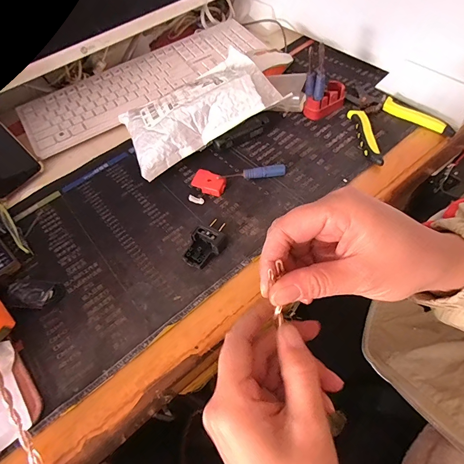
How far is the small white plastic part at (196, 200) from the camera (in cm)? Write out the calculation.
Opposite edges: (188, 197), (204, 202)
True span across the view ≈ 2.2 cm
Apparent span = √((204 − 188)² + (202 − 197)²) = 17 px
Focal length ≈ 320 px
Distance = focal length × true span ÷ apparent span = 320 × 2.2 ÷ 17 = 41.4 cm
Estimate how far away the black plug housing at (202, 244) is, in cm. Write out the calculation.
Opposite edges: (220, 230), (189, 266)
True span across the view ≈ 5.3 cm
Apparent span = √((220 − 189)² + (266 − 230)²) = 48 px
Distance = focal length × true span ÷ apparent span = 320 × 5.3 ÷ 48 = 35.3 cm
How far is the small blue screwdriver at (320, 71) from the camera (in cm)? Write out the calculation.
Opposite edges: (323, 43), (317, 101)
True span across the view ≈ 7.8 cm
Apparent span = √((323 − 317)² + (101 − 43)²) = 58 px
Distance = focal length × true span ÷ apparent span = 320 × 7.8 ÷ 58 = 43.0 cm
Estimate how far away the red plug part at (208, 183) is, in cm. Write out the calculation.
Opposite edges: (193, 177), (224, 189)
True span across the view ≈ 4.4 cm
Apparent span = √((224 − 193)² + (189 − 177)²) = 33 px
Distance = focal length × true span ÷ apparent span = 320 × 4.4 ÷ 33 = 42.7 cm
